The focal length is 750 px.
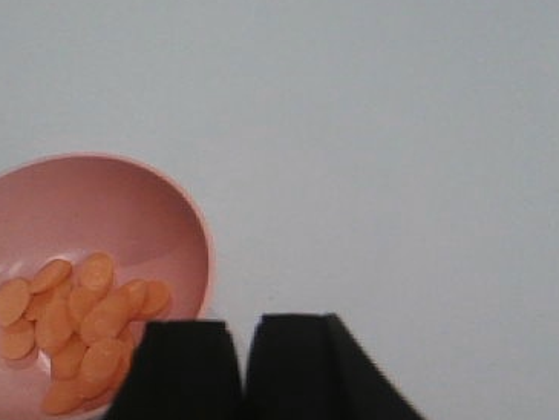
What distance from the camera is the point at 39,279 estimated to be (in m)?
0.37

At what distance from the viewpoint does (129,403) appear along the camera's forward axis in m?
0.09

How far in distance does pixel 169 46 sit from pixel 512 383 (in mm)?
289

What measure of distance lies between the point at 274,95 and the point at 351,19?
3.35 inches

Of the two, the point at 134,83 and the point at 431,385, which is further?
the point at 134,83

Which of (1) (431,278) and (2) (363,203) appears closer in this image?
(1) (431,278)

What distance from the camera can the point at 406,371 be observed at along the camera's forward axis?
1.154ft

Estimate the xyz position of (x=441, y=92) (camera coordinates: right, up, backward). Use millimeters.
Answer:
(97, 70, -453)

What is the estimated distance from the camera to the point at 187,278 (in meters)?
0.36

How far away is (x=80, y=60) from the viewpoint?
48.0cm

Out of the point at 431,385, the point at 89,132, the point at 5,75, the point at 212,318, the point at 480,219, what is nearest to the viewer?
the point at 431,385

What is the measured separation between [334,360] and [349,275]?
0.28 meters

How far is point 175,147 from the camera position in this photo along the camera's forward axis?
0.43 meters

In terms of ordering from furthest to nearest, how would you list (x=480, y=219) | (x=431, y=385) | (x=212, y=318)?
1. (x=480, y=219)
2. (x=212, y=318)
3. (x=431, y=385)

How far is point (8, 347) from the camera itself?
0.35m

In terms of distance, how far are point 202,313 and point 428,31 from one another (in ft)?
0.85

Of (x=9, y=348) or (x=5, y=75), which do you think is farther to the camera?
(x=5, y=75)

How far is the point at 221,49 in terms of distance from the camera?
0.48m

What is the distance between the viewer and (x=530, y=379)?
0.35 m

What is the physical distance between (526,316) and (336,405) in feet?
0.96

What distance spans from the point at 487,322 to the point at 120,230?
0.19 meters

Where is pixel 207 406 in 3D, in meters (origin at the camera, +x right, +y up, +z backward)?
(-0.009, -0.024, -0.094)

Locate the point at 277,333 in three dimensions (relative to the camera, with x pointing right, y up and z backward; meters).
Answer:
(0.000, -0.018, -0.113)
